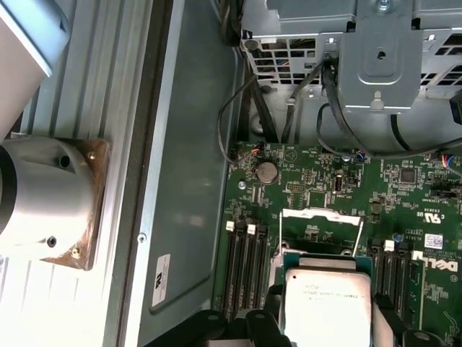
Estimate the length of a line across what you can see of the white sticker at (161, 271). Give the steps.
Real size ≈ 2.9 cm
Endpoints: (157, 304), (164, 254)
Apparent size = √((164 − 157)² + (304 − 254)²) = 50 px
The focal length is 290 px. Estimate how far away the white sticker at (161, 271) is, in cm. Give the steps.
Distance from the camera = focal length × real size ÷ apparent size = 290 × 2.9 ÷ 50 = 16.8 cm
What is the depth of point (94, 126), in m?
0.346
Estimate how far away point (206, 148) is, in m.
0.229
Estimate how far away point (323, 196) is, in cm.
26.2
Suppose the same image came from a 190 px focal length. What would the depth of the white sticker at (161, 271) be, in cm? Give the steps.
Distance from the camera = focal length × real size ÷ apparent size = 190 × 2.9 ÷ 50 = 11.0 cm
